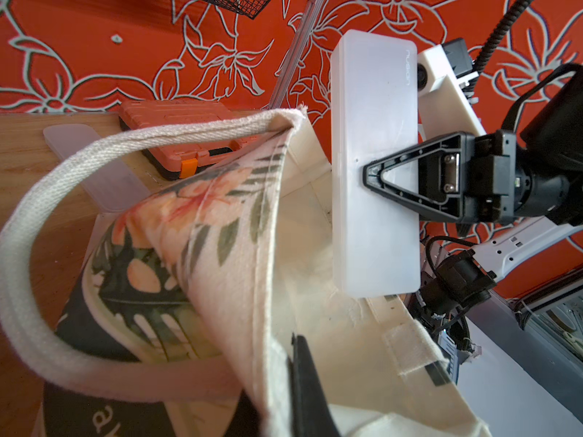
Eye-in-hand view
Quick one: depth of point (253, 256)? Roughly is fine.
3 inches
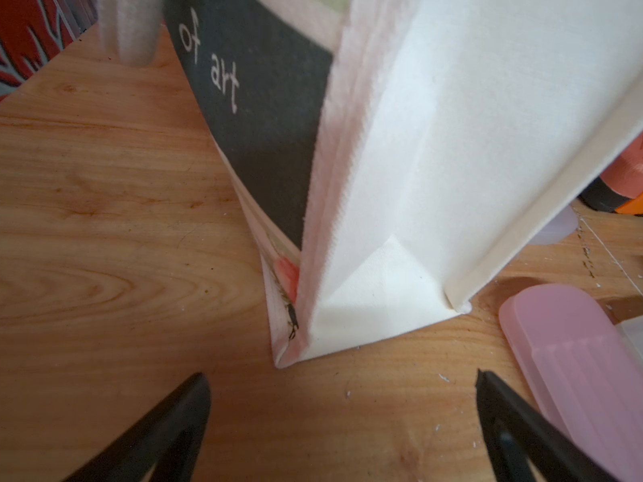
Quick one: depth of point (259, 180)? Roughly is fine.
4 inches
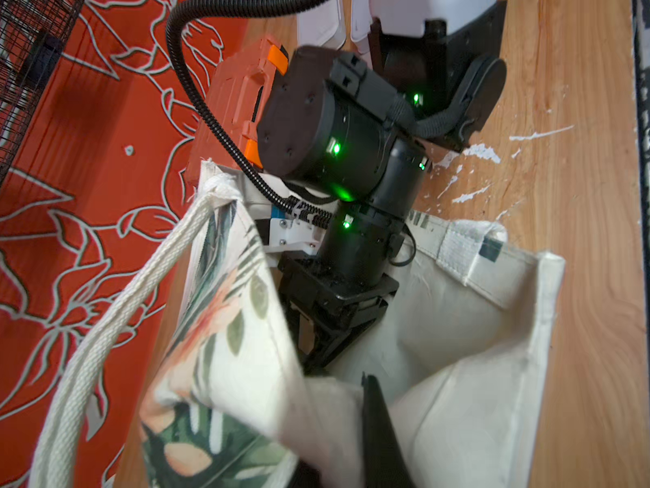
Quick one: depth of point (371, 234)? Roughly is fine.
7 inches
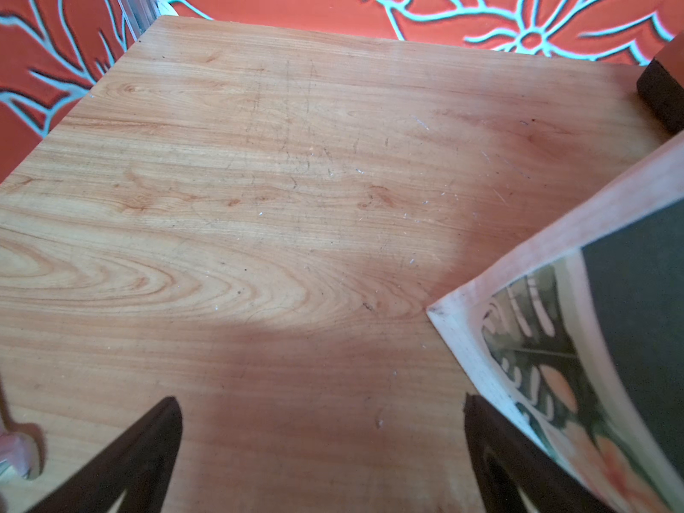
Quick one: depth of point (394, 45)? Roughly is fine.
14 inches
